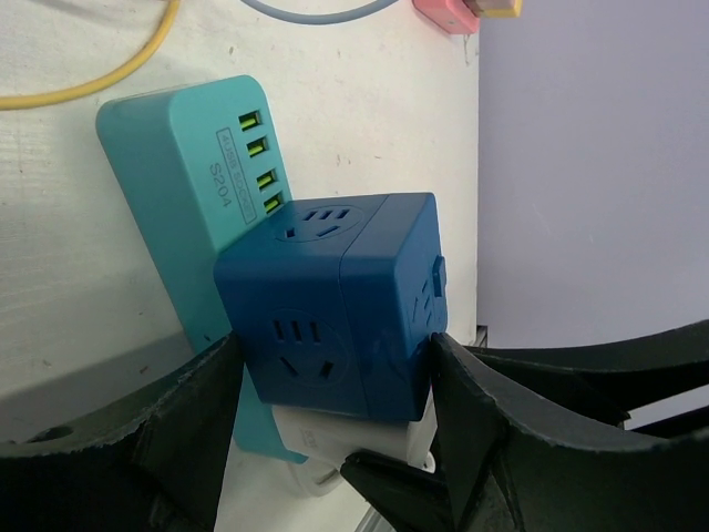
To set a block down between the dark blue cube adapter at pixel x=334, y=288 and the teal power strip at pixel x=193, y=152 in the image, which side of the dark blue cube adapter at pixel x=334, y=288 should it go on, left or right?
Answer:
left
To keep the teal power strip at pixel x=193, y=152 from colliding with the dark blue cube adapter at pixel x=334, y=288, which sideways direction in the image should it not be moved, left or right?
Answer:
right
